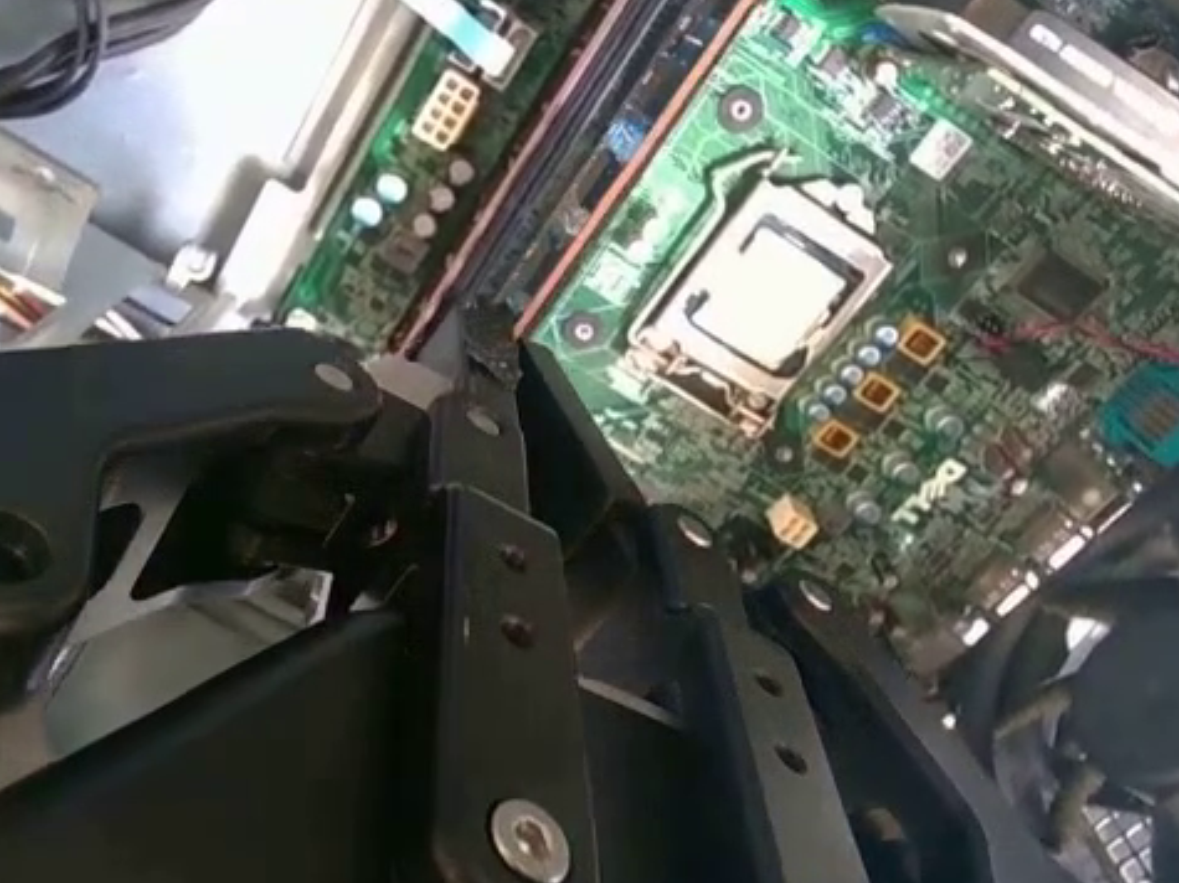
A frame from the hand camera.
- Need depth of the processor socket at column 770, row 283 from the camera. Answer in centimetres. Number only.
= 27.8
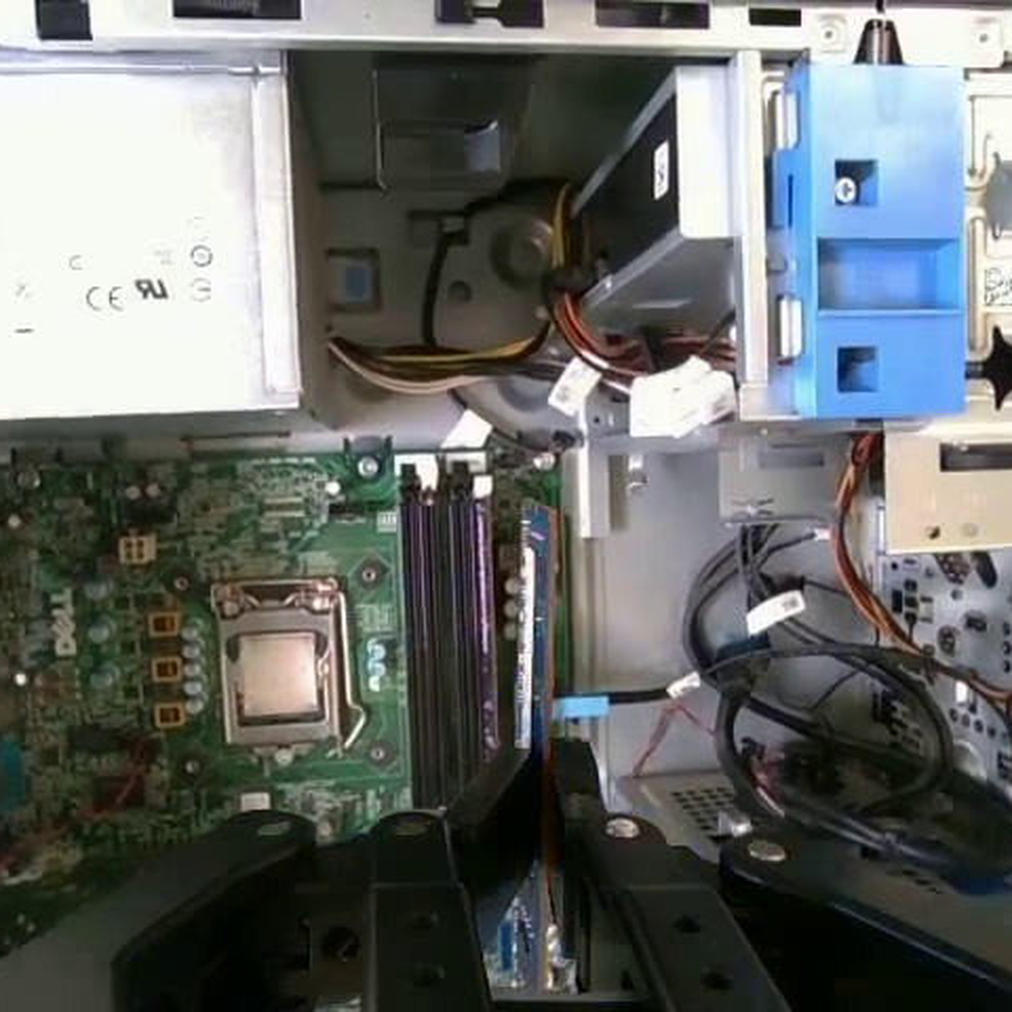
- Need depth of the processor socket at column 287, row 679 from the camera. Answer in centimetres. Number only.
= 33.6
